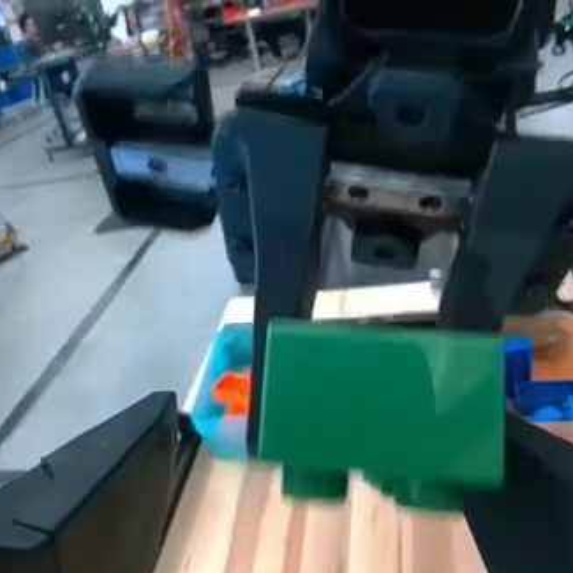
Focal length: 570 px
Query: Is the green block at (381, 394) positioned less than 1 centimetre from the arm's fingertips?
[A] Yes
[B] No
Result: [B]
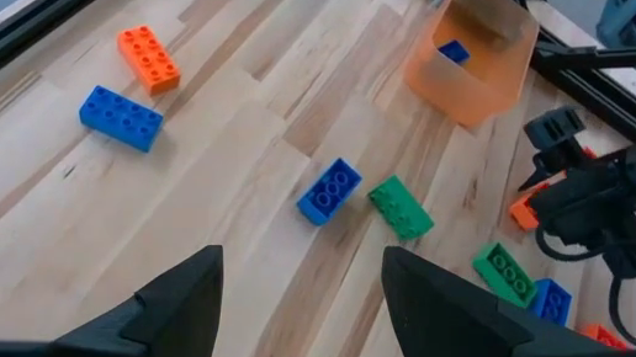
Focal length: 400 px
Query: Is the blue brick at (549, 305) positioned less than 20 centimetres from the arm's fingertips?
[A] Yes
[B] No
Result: [B]
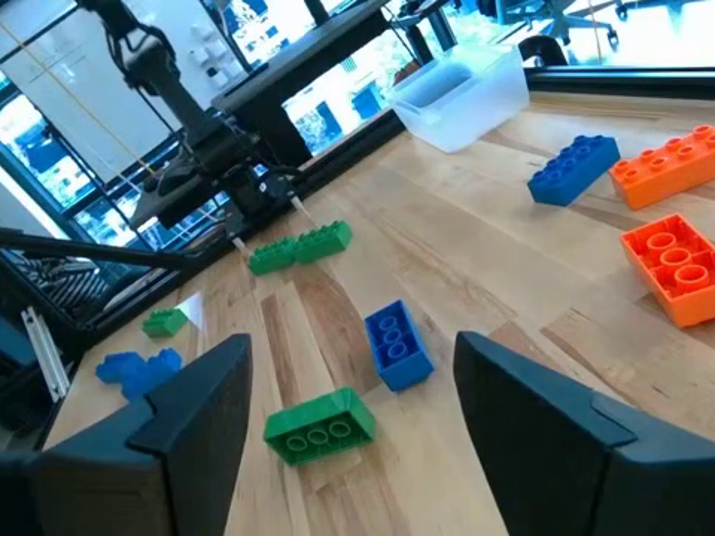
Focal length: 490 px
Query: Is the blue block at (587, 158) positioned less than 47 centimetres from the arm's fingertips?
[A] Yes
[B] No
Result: [A]
